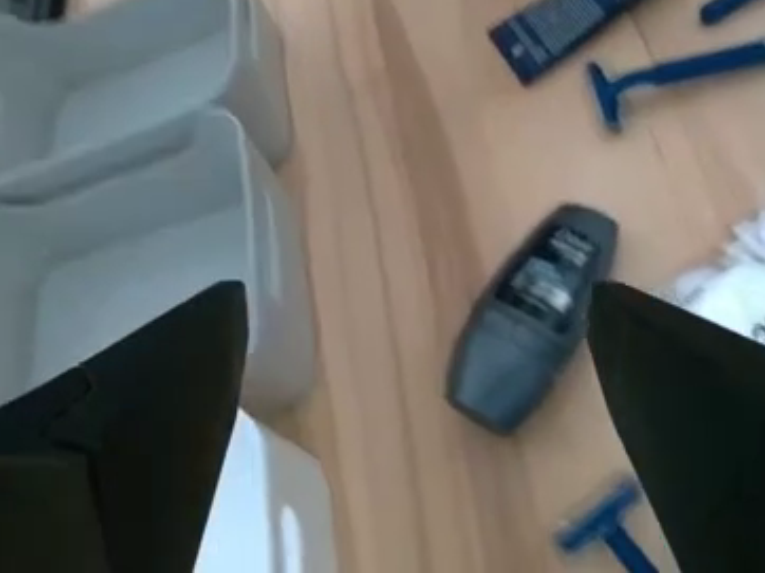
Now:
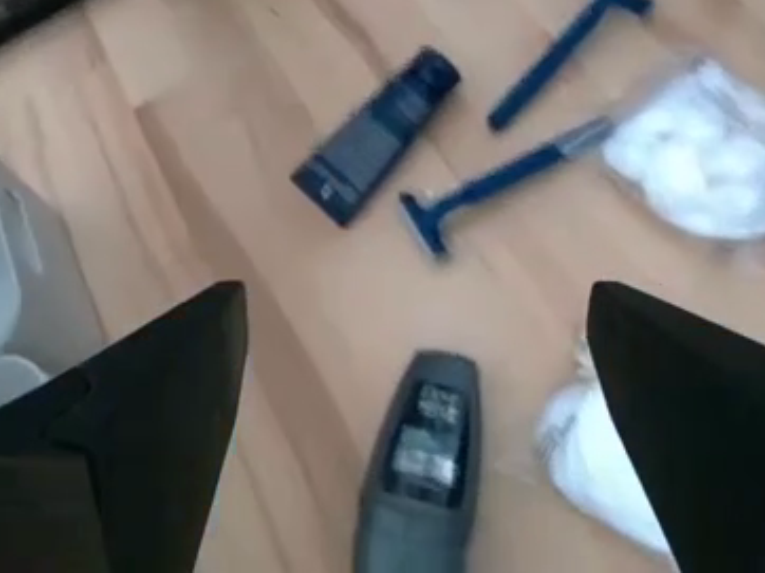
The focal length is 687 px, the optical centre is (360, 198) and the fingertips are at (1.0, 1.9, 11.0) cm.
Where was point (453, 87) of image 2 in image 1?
out of view
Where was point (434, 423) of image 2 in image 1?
[560, 260]
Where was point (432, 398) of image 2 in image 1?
[565, 240]
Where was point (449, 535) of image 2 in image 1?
[548, 352]
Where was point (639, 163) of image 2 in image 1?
out of view
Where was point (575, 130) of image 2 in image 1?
out of view
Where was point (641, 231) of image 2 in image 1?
out of view
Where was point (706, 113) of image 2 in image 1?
out of view
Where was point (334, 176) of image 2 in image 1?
[530, 37]
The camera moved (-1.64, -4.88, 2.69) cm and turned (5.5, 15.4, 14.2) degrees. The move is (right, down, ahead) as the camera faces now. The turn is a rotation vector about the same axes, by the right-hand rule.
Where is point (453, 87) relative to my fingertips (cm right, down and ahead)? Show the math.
Same point in image 1: out of view, so can't triangulate
Depth ≈ 36.4 cm
Right of the camera = (x - centre x) · depth / focal length = (453 - 360) · 36.4 / 687 = 4.9 cm
Down from the camera = (y - centre y) · depth / focal length = (87 - 198) · 36.4 / 687 = -5.9 cm
Offset = (right, down, depth) - fingertips = (4.9, -5.9, 36.4) - (1.0, 1.9, 11.0) = (3.9, -7.8, 25.4) cm
Between the fingers? no
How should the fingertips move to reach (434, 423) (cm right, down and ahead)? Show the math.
Same point in image 1: (560, 260)
Lens distortion: small
Without the rotation = (560, 260) rotated by (-5.5, -15.4, -14.2) degrees = (389, 296)
Shift in y = 296 - 423 = -127 px
Pixels from centre = 296 - 198 = 98 px
Depth = (focal length · move down - pixels from centre · move ahead) / shift = (687 · (-4.88) - 98 · 2.69) / (-127) = (-3352.56 - 263.62) / (-127) = -3616.18 / (-127) = 28.5 cm
Right of the camera = (x - centre x) · depth / focal length = (434 - 360) · 28.5 / 687 = 3.1 cm
Down from the camera = (y - centre y) · depth / focal length = (423 - 198) · 28.5 / 687 = 9.3 cm
Offset = (right, down, depth) - fingertips = (3.1, 9.3, 28.5) - (1.0, 1.9, 11.0) = (2.1, 7.4, 17.5) cm
Between the fingers? no
